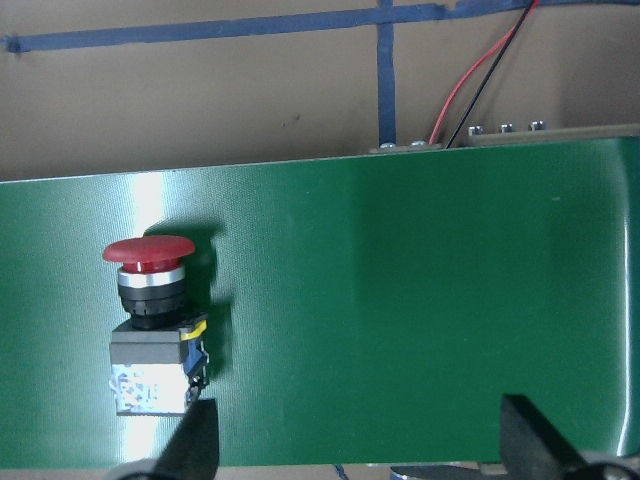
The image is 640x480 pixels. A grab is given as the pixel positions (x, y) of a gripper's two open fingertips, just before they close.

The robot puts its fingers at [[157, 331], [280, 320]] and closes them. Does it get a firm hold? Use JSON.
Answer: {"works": false, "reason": "finger_hits_object"}

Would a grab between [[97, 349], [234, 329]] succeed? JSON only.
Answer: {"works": true}

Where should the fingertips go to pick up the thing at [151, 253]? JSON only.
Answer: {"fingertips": [[104, 324], [225, 315]]}

